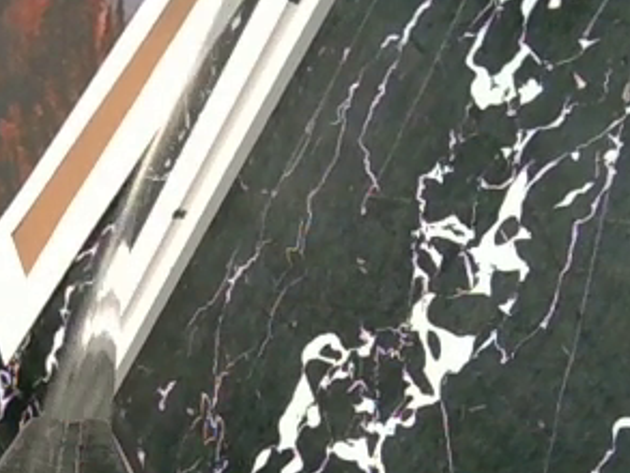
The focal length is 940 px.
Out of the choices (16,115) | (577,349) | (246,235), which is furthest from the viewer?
(16,115)

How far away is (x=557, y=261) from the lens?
0.943 feet

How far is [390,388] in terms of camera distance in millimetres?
325

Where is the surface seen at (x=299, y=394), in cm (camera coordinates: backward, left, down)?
(-35.3, 0.6, 5.9)

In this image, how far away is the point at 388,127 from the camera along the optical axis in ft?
1.108

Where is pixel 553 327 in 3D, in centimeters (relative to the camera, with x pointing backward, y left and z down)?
(-28.6, -6.6, 2.7)

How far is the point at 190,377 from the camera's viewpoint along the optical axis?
0.402 meters

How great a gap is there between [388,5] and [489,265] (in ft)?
0.334

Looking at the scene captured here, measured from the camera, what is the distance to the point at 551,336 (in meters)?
0.286

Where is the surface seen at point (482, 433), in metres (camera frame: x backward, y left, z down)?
(-0.297, -0.050, 0.060)

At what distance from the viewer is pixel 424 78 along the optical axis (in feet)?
1.080

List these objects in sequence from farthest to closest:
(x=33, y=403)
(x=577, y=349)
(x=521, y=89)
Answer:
(x=33, y=403), (x=521, y=89), (x=577, y=349)

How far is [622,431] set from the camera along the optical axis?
268mm

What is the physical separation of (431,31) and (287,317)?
11.4 centimetres

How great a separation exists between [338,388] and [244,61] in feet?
0.456

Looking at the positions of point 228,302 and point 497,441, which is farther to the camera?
point 228,302

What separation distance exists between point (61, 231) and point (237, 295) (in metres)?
0.152

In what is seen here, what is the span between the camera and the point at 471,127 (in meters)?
0.314

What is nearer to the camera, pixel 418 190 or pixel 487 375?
pixel 487 375

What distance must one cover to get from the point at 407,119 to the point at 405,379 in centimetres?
8.7

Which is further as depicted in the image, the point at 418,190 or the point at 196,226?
the point at 196,226

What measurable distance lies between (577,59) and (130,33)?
0.239 m

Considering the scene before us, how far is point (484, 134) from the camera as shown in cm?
31.0
